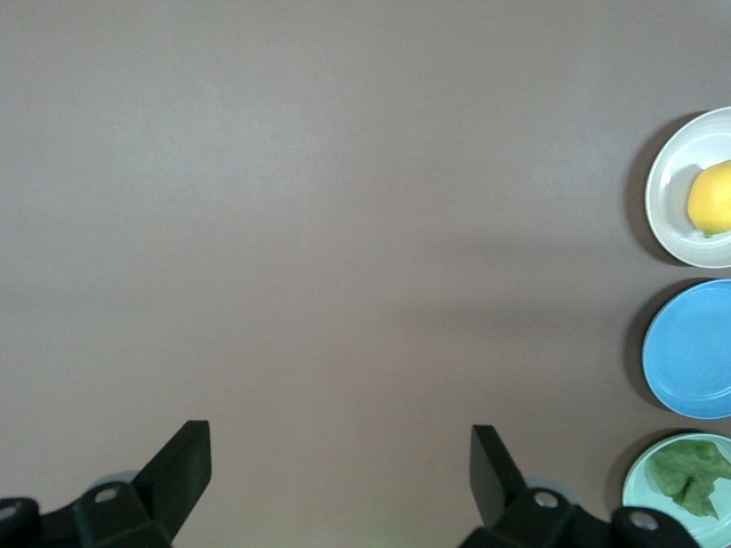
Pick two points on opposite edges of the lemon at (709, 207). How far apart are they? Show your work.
True span ≈ 8.6 cm
Edge pixels: (709, 167), (709, 236)
Apparent span = 236 - 167 = 69 px
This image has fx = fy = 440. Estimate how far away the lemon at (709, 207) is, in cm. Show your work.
Distance = focal length * true span / apparent span = 440 * 8.6 / 69 = 54.8 cm
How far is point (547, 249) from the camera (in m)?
0.584
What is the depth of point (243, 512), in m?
0.656
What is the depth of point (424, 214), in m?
0.577
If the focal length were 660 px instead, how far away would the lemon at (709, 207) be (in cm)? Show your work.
Distance = focal length * true span / apparent span = 660 * 8.6 / 69 = 82.3 cm
